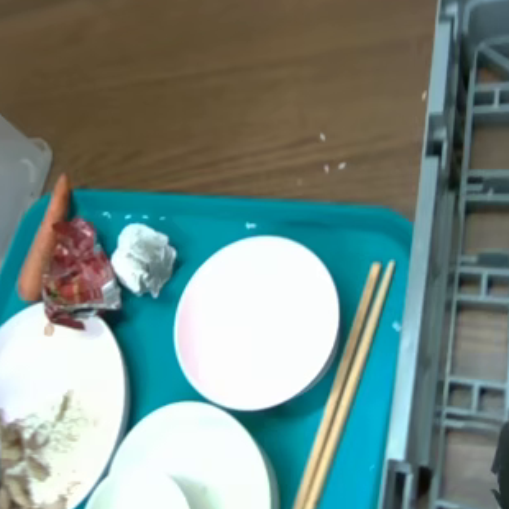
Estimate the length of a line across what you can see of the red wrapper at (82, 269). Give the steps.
Real span ≈ 5.9 cm
Endpoints: (42, 285), (107, 260)
Span in the image = √((107 - 42)² + (285 - 260)²) = 70 px
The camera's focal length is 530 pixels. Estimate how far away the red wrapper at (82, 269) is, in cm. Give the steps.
Depth = focal length · real span / span in the image = 530 · 5.9 / 70 = 44.7 cm
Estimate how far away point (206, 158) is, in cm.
50.4
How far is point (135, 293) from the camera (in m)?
0.47
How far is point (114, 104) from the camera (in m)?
0.59
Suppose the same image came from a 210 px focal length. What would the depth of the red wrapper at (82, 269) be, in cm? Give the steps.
Depth = focal length · real span / span in the image = 210 · 5.9 / 70 = 17.7 cm
